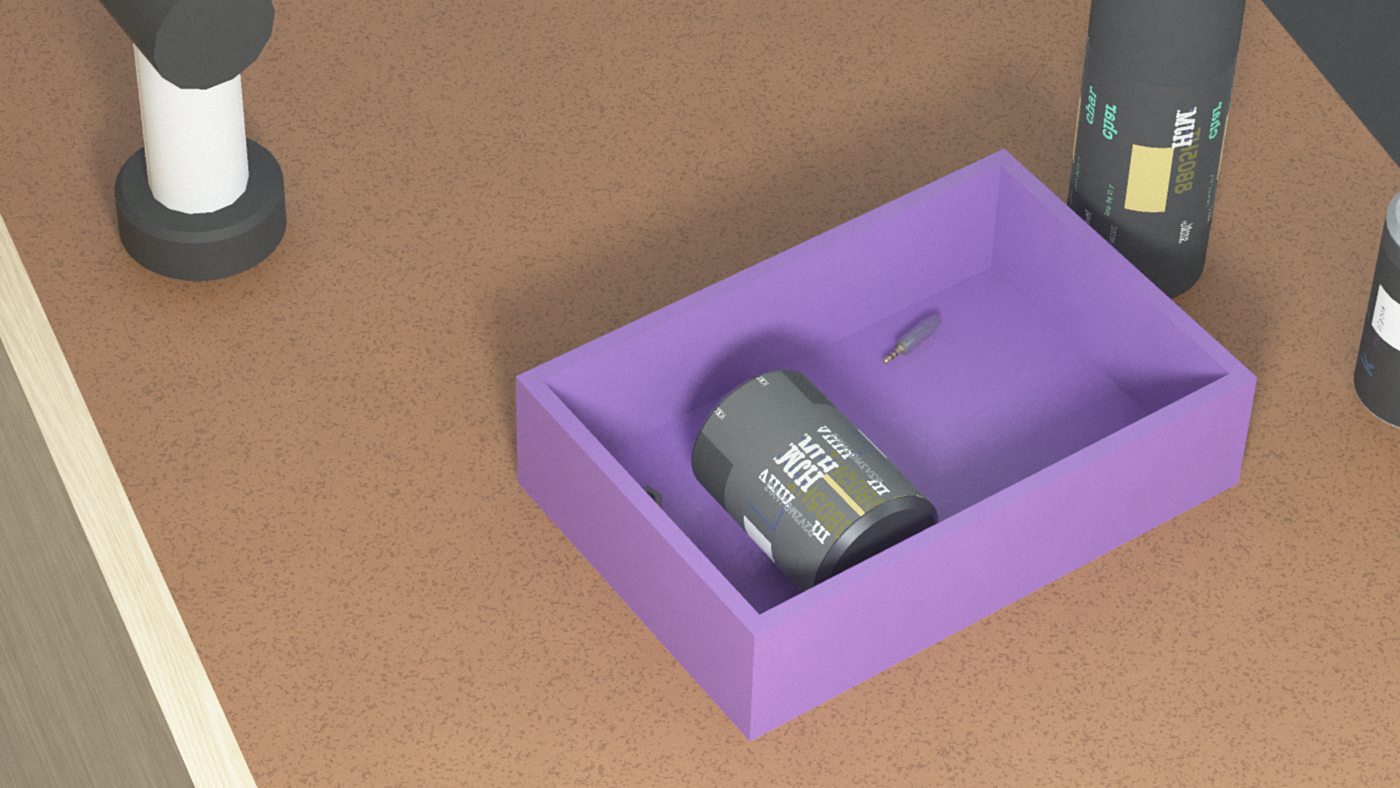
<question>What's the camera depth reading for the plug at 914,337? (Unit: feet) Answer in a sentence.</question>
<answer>The distance between the lens and the plug at 914,337 is 6.5 feet.</answer>
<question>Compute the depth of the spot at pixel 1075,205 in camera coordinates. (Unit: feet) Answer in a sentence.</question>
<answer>The distance from the camera to the spot at pixel 1075,205 is 6.6 feet.</answer>
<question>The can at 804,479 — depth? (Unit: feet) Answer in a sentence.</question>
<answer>The distance between the lens and the can at 804,479 is 6.0 feet.</answer>
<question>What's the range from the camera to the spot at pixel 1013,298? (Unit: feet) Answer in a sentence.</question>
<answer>The spot at pixel 1013,298 is at a depth of 6.6 feet.</answer>
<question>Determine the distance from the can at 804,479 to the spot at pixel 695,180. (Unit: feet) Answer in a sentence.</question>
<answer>The straight-line distance between the can at 804,479 and the spot at pixel 695,180 is 1.0 feet.</answer>
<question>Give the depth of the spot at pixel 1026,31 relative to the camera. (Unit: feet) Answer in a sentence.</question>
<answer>From the lens, the spot at pixel 1026,31 is about 7.1 feet away.</answer>
